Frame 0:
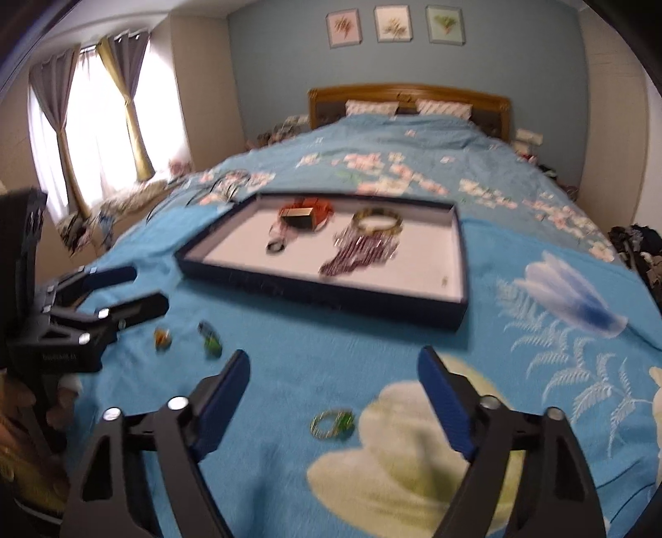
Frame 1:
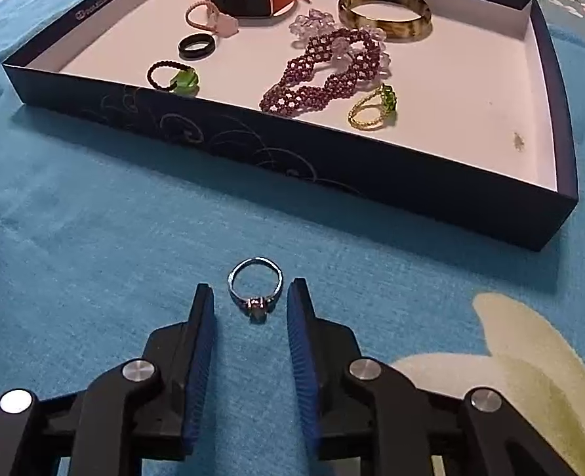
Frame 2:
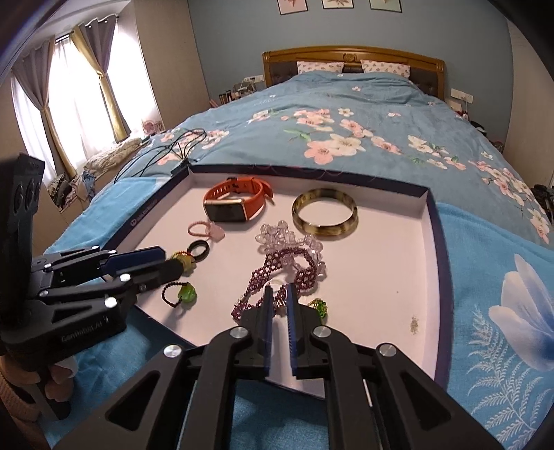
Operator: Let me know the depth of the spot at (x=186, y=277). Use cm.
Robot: 16.9 cm
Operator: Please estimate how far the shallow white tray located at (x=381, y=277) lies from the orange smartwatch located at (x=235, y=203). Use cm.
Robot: 13.8 cm
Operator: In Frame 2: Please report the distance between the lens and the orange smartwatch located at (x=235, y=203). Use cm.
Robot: 18.9 cm
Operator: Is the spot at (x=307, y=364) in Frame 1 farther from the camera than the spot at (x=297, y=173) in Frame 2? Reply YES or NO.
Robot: NO
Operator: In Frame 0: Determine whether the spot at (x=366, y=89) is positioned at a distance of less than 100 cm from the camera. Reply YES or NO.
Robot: NO
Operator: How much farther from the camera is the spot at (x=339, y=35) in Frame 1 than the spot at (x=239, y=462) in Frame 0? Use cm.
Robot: 7.2 cm
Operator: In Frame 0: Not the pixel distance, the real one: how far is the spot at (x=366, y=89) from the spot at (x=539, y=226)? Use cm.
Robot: 199.4 cm
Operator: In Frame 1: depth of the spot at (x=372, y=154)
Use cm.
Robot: 13.2 cm
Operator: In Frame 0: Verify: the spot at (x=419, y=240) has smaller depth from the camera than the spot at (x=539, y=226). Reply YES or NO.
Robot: YES
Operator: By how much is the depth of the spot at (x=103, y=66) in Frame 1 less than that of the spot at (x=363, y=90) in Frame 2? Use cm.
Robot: 91.6 cm
